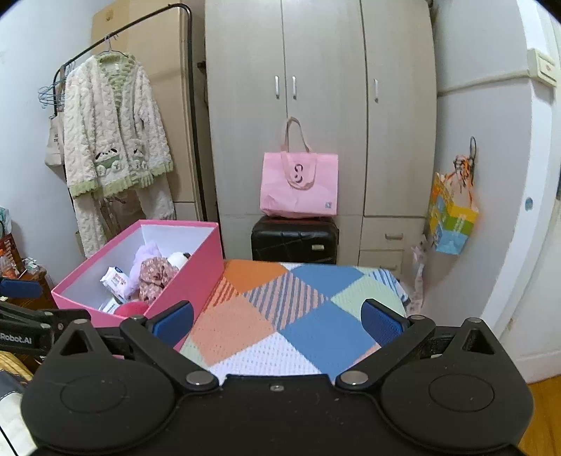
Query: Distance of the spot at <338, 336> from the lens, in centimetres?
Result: 38.6 cm.
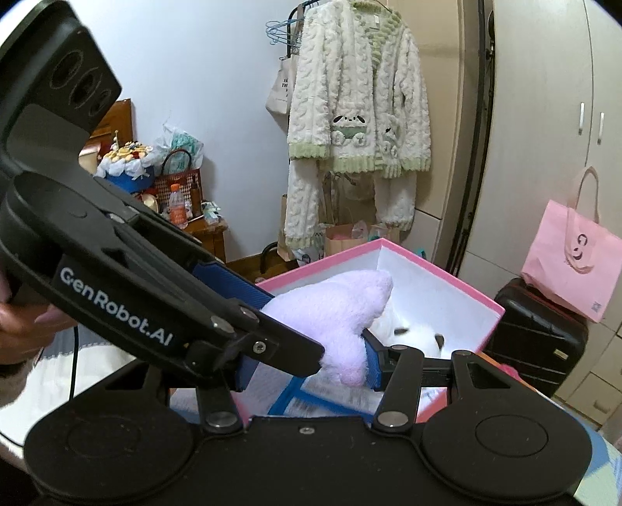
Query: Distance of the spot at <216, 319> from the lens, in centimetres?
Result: 7.8 cm.
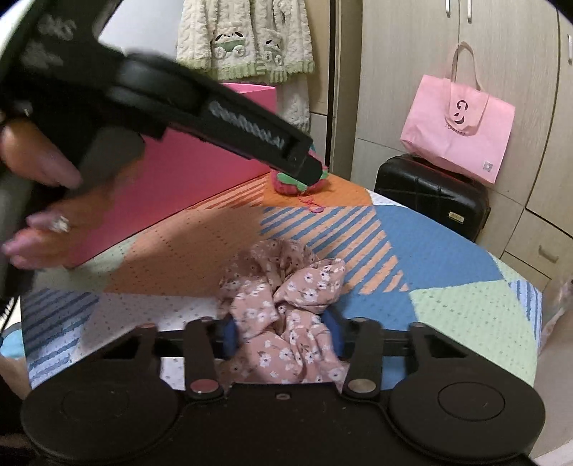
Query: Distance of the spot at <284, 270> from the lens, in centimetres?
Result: 15.2 cm.
